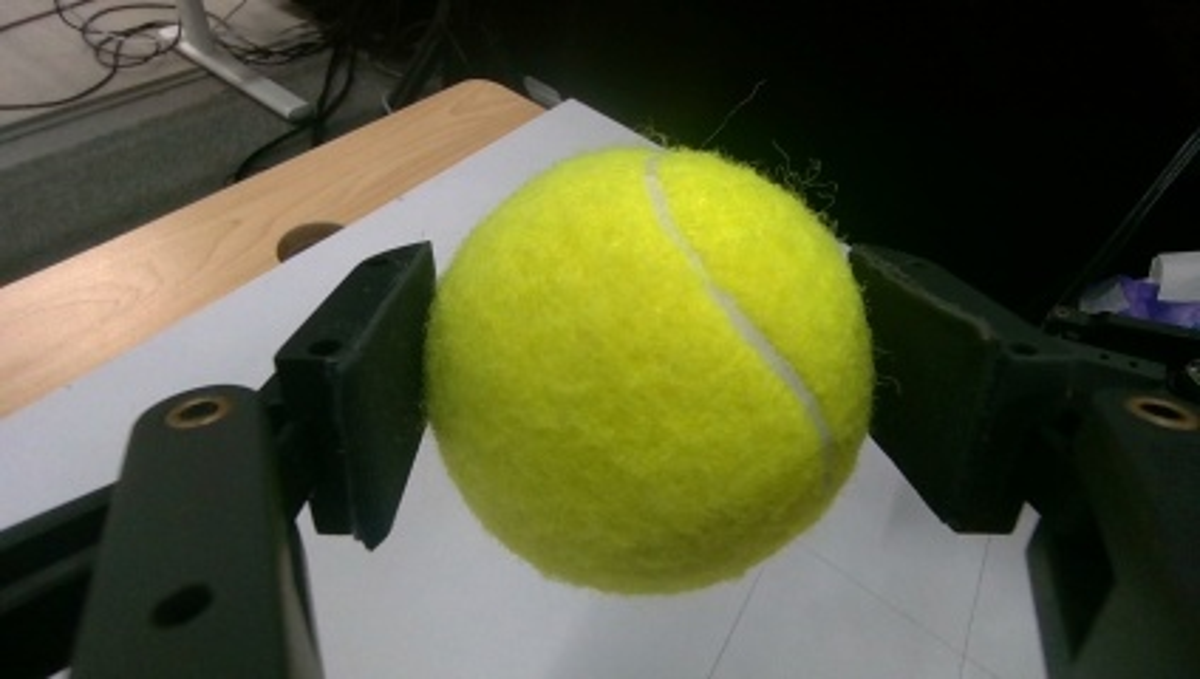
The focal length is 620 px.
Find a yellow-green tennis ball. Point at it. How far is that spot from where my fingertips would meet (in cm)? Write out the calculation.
Where the fingertips would meet: pixel (626, 312), depth ≈ 10.8 cm
Yellow-green tennis ball: pixel (652, 374), depth ≈ 7.7 cm
Ahead = object depth - fingertip depth = 7.7 - 10.8 = -3.1 cm
Right of the fingertips ≈ 0.2 cm
Down from the fingertips ≈ 0.9 cm
Straight-line distance = √(ahead² + right² + down²) = √((-3.1)² + 0.2² + 0.9²) = 3.2 cm
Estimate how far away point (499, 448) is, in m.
0.09
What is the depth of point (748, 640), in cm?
26.0
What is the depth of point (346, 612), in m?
0.24
